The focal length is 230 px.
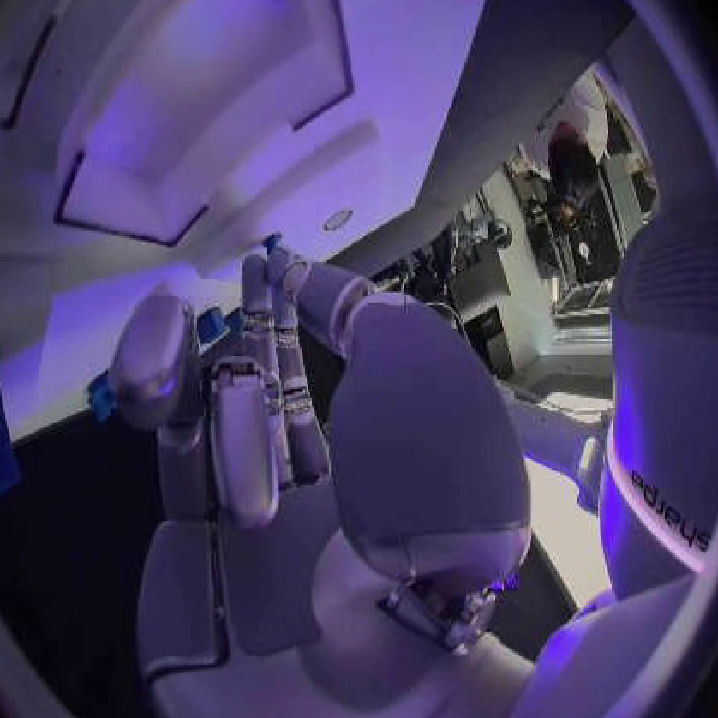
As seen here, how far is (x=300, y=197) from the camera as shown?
0.336ft

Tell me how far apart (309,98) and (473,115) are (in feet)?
0.476

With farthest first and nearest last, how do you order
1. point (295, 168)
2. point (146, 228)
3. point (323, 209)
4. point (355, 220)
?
point (355, 220) → point (323, 209) → point (295, 168) → point (146, 228)

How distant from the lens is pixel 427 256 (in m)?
0.772

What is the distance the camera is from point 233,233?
0.098m

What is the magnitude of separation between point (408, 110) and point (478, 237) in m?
1.755

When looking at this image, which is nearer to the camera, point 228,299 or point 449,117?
point 449,117

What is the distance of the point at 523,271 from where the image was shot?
2.791 meters

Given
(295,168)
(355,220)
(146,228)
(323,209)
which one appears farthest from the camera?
(355,220)

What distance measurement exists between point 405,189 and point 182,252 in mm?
176

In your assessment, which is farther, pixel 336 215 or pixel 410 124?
pixel 336 215

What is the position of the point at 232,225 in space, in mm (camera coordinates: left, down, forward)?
(60, -51, 92)

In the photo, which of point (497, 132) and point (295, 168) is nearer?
point (295, 168)

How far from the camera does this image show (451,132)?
0.424 feet

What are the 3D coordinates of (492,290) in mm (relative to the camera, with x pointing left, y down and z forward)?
(-967, -382, 1495)

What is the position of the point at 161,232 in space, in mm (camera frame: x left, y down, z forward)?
(57, -29, 47)

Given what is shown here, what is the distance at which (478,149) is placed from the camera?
175 millimetres

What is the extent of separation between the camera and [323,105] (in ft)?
0.149

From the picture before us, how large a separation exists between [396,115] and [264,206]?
73 mm

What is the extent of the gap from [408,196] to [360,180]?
3.90 inches

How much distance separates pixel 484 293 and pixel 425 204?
4.974 ft

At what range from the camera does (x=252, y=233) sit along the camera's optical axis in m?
0.108

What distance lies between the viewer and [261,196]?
0.086m
